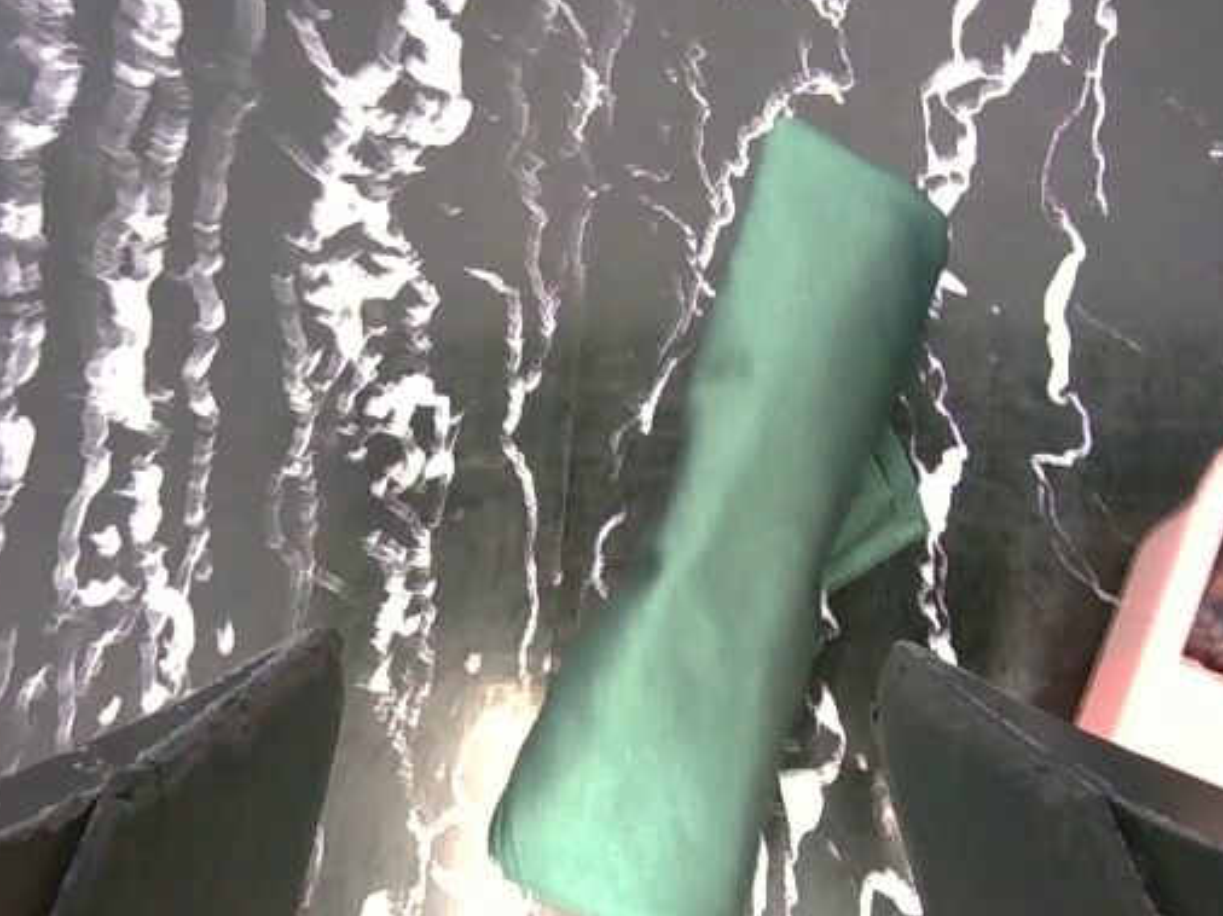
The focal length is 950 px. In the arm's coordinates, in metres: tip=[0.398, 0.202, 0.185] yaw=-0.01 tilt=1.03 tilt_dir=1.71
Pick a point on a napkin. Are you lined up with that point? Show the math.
Napkin: pixel (733, 653)
Where the gripper would land if it went straight down: (719, 669)
Error right in the picture ≈ 0.004 m
Error up in the picture ≈ 0.004 m
Picture right, in the arm's axes = (cos(yaw), sin(yaw)) = (cos(-0.01), sin(-0.01)) = (1.000, -0.010)
Picture up, in the arm's axes = (-sin(yaw), cos(yaw)) = (0.010, 1.000)
Move = error right × picture right + error up × picture up = 0.004 × (1.000, -0.010) + 0.004 × (0.010, 1.000) = (0.004, 0.004) m
Target = tip + move = (0.398, 0.202) + (0.004, 0.004) = (0.402, 0.206) m
Length of the move = √(0.004² + 0.004²) = 0.006 m
Lined up (within 0.02 m)? 0.006 < 0.02, so yes
